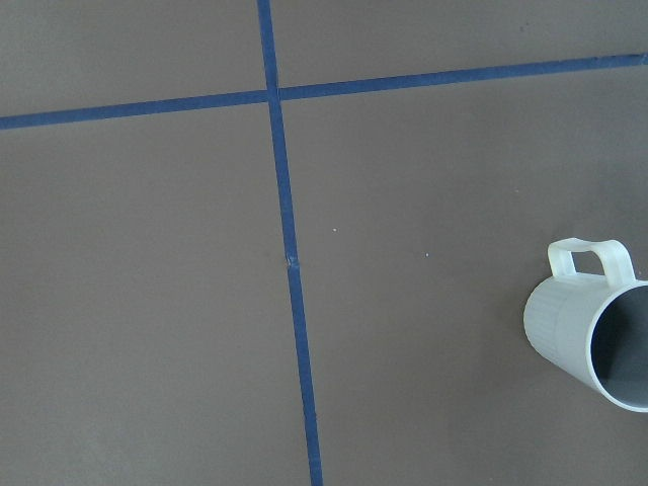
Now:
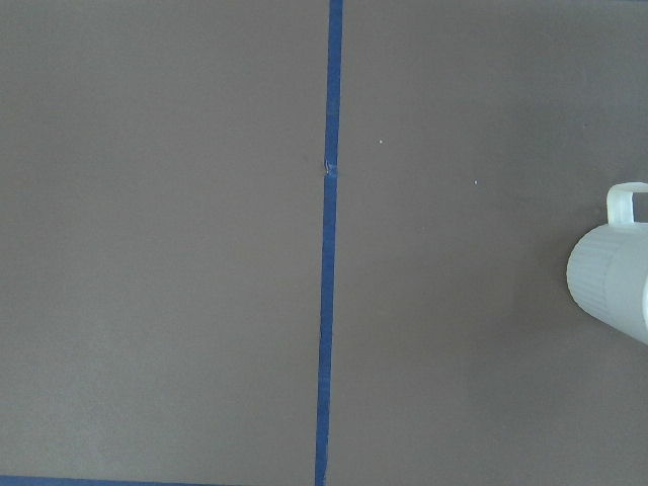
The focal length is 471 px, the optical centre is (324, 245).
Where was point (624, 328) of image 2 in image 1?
[578, 379]
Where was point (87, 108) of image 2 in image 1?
[58, 237]
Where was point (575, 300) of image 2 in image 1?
[535, 349]
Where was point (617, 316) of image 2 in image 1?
[570, 369]
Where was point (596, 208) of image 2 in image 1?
[541, 262]
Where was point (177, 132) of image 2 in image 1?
[145, 247]
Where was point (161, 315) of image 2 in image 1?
[150, 420]
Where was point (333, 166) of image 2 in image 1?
[294, 258]
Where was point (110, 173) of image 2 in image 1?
[87, 294]
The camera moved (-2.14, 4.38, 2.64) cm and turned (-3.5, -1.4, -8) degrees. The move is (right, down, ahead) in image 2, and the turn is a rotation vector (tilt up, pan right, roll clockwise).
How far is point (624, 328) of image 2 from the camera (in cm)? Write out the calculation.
Match in image 1: (578, 379)
Lens distortion: small
Corrected for the turn = (578, 379) rotated by (3.5, 1.4, 8) degrees = (569, 384)
Disparity in y = 384 − 328 = 56 px
Pixels from centre = 384 − 245 = 139 px
Depth = (focal length × move down − pixels from centre × move ahead) / disparity = (471 × 4.38 − 139 × 2.64) / 56 = (2062.98 − 366.96) / 56 = 1696.02 / 56 = 30.3 cm
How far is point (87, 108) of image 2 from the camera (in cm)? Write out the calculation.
Match in image 1: (58, 237)
Lens distortion: small
Corrected for the turn = (58, 237) rotated by (3.5, 1.4, 8) degrees = (77, 173)
Disparity in y = 173 − 108 = 65 px
Pixels from centre = 173 − 245 = -72 px
Depth = (focal length × move down − pixels from centre × move ahead) / disparity = (471 × 4.38 − (-72) × 2.64) / 65 = (2062.98 − (-190.08)) / 65 = 2253.06 / 65 = 34.7 cm
